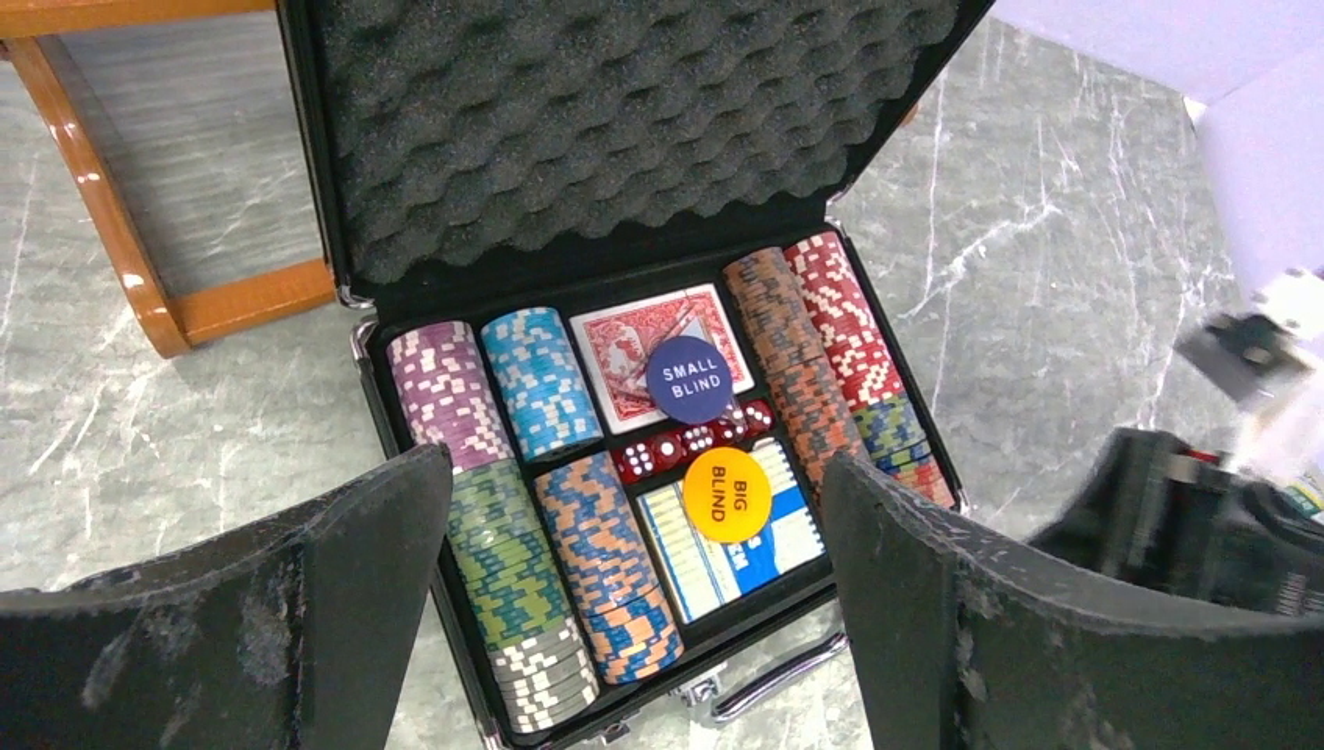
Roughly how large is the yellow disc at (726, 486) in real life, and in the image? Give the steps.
Real size ≈ 4.9 cm
Edges: (726, 447), (726, 542)
Size in the image = 542 − 447 = 95 px
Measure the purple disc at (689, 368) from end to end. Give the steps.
Real size ≈ 4.7 cm
Edges: (689, 336), (689, 424)
Size in the image = 424 − 336 = 88 px
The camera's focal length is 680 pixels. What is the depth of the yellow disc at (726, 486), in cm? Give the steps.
Depth = focal length × real size / size in the image = 680 × 4.9 / 95 = 35.1 cm
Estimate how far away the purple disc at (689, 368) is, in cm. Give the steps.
Depth = focal length × real size / size in the image = 680 × 4.7 / 88 = 36.3 cm
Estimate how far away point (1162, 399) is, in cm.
55.9
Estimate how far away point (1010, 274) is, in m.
0.53
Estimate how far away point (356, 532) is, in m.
0.10
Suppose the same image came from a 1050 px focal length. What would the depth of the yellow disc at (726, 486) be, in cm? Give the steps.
Depth = focal length × real size / size in the image = 1050 × 4.9 / 95 = 54.2 cm
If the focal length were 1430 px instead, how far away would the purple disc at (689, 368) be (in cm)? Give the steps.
Depth = focal length × real size / size in the image = 1430 × 4.7 / 88 = 76.4 cm
